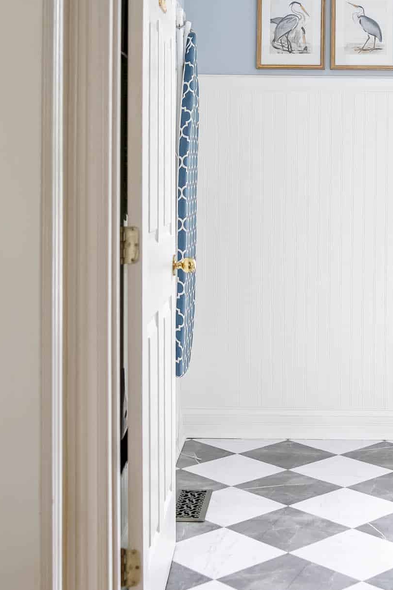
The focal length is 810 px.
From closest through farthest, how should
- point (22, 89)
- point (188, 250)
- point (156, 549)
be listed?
point (22, 89), point (156, 549), point (188, 250)

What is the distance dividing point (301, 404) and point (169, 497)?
1370mm

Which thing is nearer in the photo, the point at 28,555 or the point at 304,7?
the point at 28,555

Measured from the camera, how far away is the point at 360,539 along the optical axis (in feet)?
9.08

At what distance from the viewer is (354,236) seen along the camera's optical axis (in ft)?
12.2

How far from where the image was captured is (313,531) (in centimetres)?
284

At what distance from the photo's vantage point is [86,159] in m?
1.79

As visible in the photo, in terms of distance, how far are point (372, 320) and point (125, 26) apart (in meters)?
2.19

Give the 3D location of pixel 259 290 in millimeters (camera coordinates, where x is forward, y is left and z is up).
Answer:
(3771, -297, 22)

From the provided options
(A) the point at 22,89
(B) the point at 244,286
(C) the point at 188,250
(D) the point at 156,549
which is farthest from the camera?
(B) the point at 244,286

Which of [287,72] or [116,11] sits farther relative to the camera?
[287,72]

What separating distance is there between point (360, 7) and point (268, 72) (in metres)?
0.52

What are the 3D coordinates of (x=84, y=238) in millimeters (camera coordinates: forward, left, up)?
(1806, 250, 127)

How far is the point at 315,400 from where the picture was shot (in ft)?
12.5

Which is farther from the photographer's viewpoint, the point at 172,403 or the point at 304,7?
the point at 304,7

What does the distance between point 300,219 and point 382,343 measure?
696 millimetres

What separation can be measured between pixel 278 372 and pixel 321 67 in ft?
4.70

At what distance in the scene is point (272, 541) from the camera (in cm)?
277

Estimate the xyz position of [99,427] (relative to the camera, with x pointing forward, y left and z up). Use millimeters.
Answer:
(1845, 216, -294)

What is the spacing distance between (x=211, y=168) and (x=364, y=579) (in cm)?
194

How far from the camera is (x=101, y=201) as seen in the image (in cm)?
181

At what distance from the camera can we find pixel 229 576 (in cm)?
254

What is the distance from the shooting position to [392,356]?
3.76m
